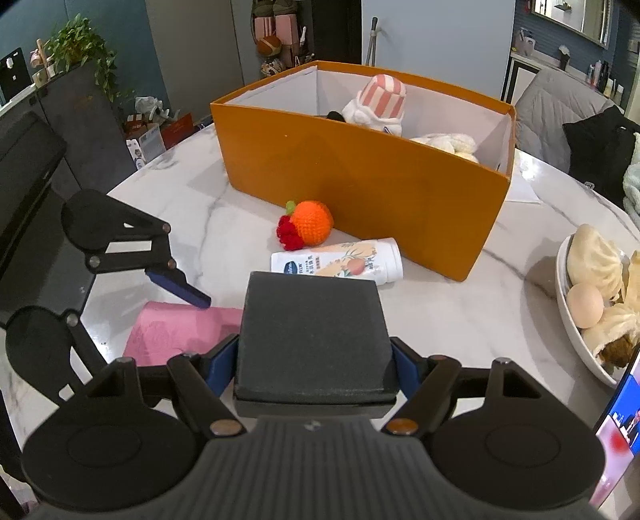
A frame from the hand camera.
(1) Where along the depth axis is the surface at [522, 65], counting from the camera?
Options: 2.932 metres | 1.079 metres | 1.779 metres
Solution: 1.079 metres
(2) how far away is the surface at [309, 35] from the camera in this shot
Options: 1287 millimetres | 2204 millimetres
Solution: 2204 millimetres
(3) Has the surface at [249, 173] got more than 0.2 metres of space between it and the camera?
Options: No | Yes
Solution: Yes
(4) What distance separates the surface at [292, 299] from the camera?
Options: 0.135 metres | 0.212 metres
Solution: 0.135 metres
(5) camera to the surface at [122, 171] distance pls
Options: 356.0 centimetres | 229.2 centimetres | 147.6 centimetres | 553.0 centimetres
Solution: 147.6 centimetres
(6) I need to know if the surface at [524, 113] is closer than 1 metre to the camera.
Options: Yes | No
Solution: Yes
